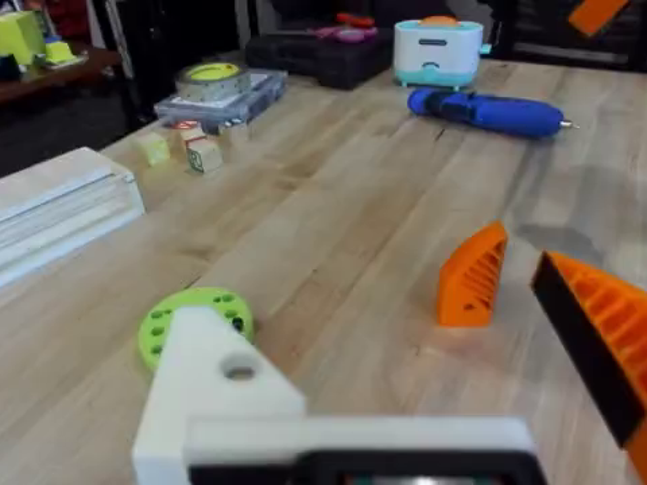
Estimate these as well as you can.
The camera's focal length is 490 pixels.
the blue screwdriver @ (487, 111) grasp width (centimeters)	4.5
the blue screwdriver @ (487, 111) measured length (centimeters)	20.8
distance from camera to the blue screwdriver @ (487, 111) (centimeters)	64.0
